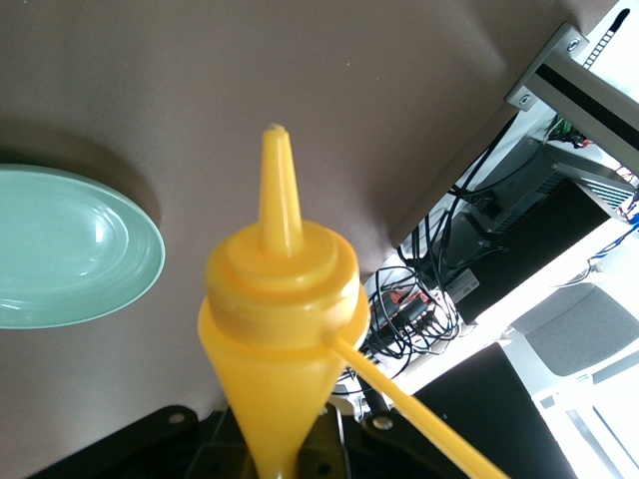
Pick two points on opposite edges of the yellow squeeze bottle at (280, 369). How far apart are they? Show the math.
Actual span ≈ 4.2 cm
Edge pixels: (229, 402), (369, 313)
Apparent span = √((369 − 229)² + (402 − 313)²) = 166 px
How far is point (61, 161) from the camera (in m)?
0.287
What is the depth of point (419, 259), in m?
0.586
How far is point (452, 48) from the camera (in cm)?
33.8
